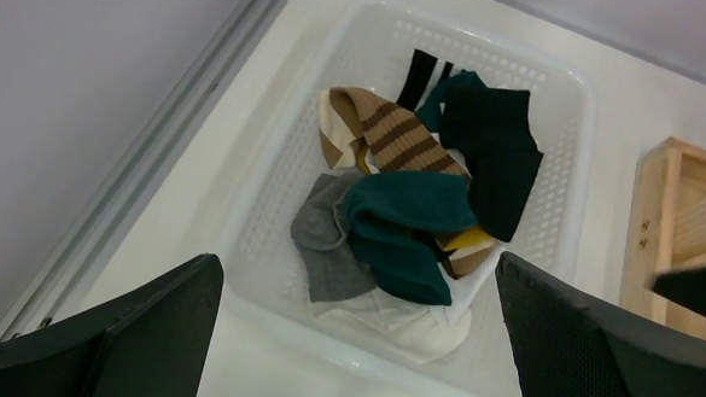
Laterally, the white garment @ (406,327) lies away from the gripper tips by 4.7 cm to the right.
Compared with the fingertips, the white basket @ (367,52) sits off to the side by 1.2 cm to the right.
The fingertips would draw even with the white garment @ (406,327) after a forward move of 10.9 cm.
For the fingertips to be even with the white basket @ (367,52), the arm must advance 36.5 cm.
